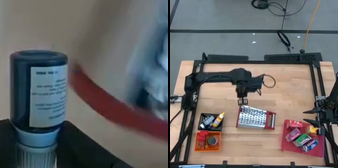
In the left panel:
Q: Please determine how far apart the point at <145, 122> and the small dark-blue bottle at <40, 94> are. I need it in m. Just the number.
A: 0.067
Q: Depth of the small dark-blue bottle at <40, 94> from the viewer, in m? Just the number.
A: 0.085
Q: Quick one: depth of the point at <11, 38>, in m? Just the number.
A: 0.229
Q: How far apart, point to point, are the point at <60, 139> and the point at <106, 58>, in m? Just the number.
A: 0.150
